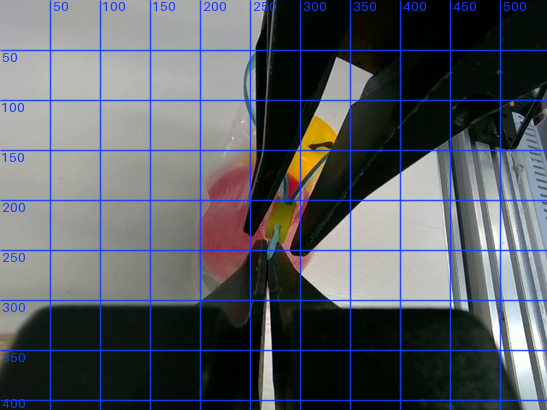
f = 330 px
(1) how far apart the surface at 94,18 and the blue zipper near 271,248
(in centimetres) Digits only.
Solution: 39.1
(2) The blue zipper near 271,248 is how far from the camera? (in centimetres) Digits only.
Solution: 13.1
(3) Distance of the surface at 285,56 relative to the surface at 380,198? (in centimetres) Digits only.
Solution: 31.1
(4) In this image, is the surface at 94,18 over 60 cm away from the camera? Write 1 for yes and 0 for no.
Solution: 0
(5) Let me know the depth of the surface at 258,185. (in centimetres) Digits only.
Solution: 11.2
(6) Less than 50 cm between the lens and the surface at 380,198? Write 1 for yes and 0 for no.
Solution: 1
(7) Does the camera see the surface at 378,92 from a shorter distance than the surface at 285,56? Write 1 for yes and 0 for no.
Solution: 0
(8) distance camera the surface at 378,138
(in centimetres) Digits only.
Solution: 9.6
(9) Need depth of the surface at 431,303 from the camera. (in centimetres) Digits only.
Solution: 33.2
